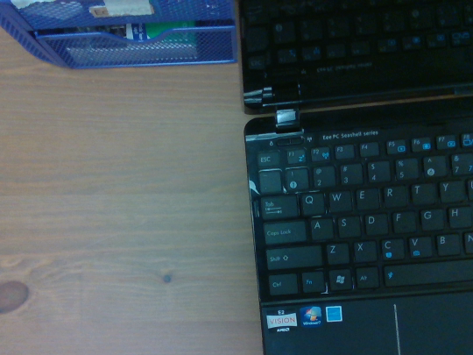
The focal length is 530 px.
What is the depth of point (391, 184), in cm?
31.0
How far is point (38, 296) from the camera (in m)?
0.36
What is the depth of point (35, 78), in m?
0.37
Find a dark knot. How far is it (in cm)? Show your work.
Pixel: (4, 297)
Opposite edges: (5, 281), (13, 310)
Apparent size = √((13 - 5)² + (310 - 281)²) = 30 px
Real size ≈ 2.0 cm
Depth = focal length × real size / apparent size = 530 × 2.0 / 30 = 35.3 cm
